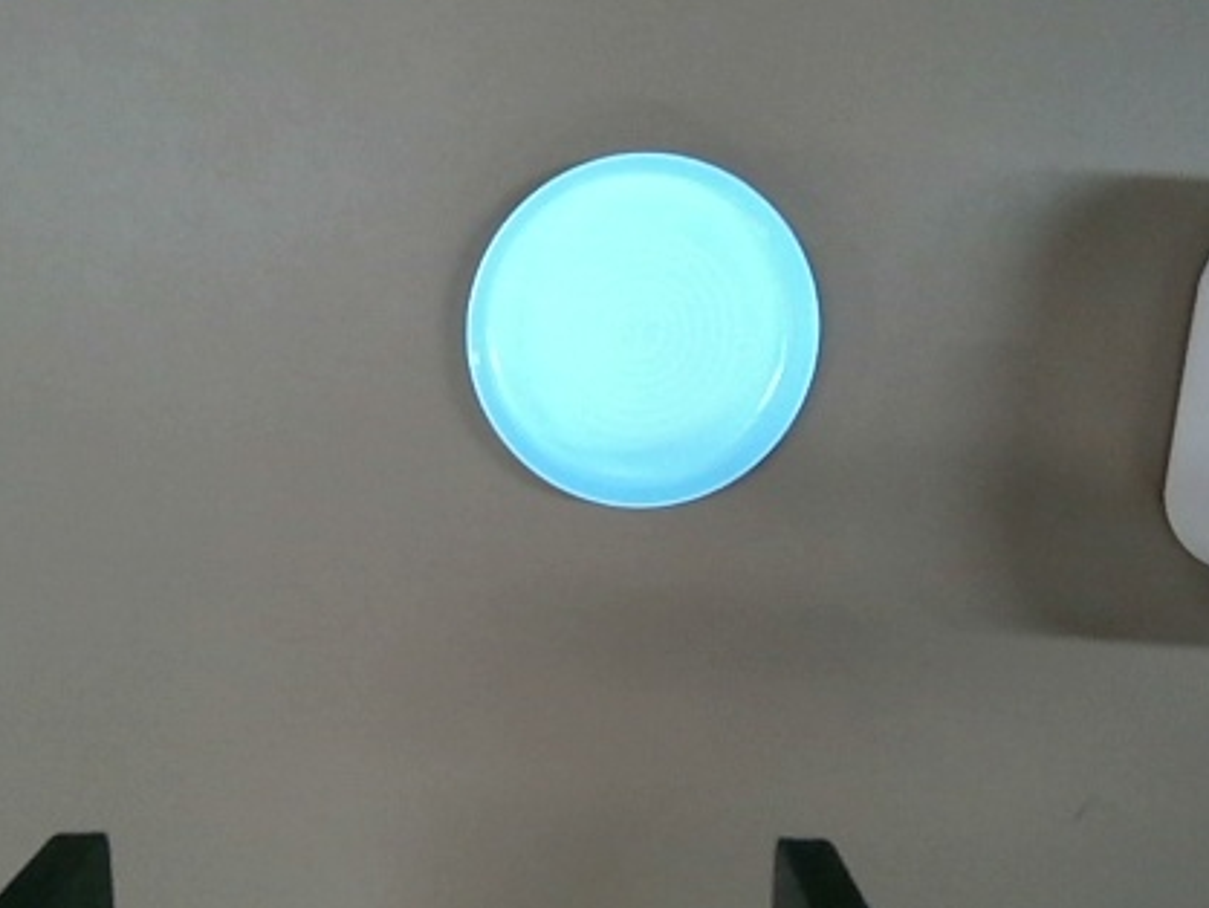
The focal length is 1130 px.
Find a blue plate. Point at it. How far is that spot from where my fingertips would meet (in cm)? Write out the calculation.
Where the fingertips would meet: at (442, 901), depth ≈ 16.4 cm
Blue plate: at (640, 333), depth ≈ 60.3 cm
Ahead = object depth - fingertip depth = 60.3 - 16.4 = 43.9 cm
Right of the fingertips ≈ 7.9 cm
Down from the fingertips ≈ -14.0 cm
Distance = √(ahead² + right² + down²) = √(43.9² + 7.9² + (-14.0)²) = 46.8 cm
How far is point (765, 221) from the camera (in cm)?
58.2
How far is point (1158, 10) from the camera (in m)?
0.582
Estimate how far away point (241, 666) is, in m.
0.635
